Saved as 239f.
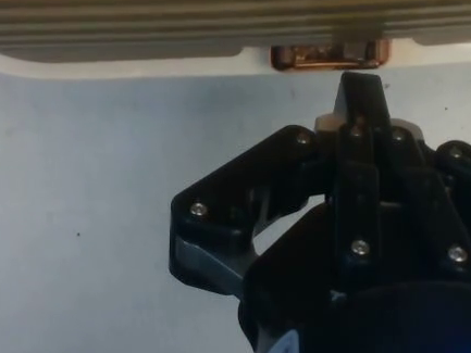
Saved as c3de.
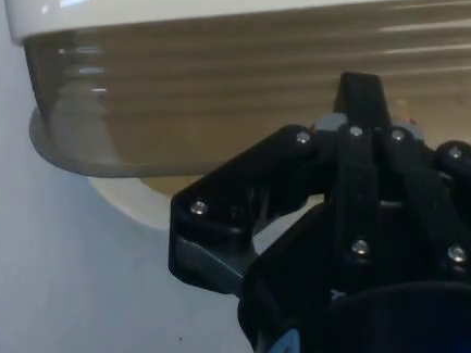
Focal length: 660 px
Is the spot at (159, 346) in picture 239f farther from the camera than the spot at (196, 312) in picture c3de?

No.

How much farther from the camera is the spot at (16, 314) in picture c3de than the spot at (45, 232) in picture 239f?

6.0 inches.

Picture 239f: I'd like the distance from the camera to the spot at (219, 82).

Approximately 15.8 inches.

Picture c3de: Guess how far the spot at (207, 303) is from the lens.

Approximately 22.4 inches.

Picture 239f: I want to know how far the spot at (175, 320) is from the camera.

Approximately 18.6 inches.

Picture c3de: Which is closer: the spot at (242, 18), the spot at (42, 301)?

The spot at (242, 18).

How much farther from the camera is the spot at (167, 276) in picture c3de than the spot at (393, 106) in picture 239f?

7.0 inches.

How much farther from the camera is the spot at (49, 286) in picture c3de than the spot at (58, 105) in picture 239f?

6.9 inches.

